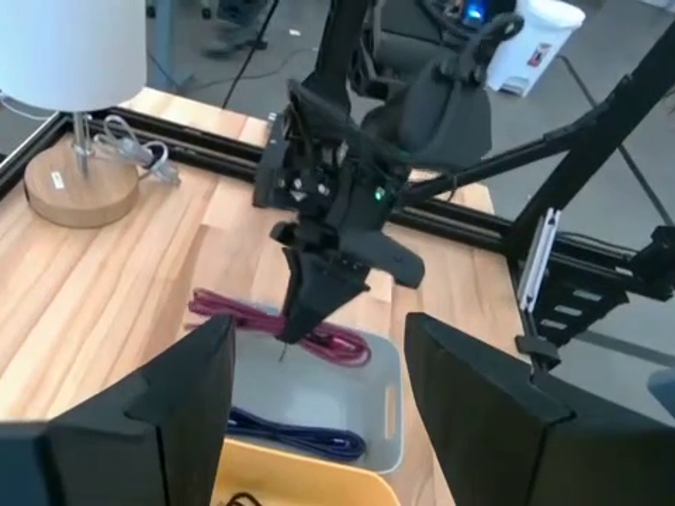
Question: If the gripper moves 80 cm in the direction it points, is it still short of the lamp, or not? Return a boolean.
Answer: False

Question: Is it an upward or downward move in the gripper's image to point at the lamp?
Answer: up

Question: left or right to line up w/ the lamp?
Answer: left

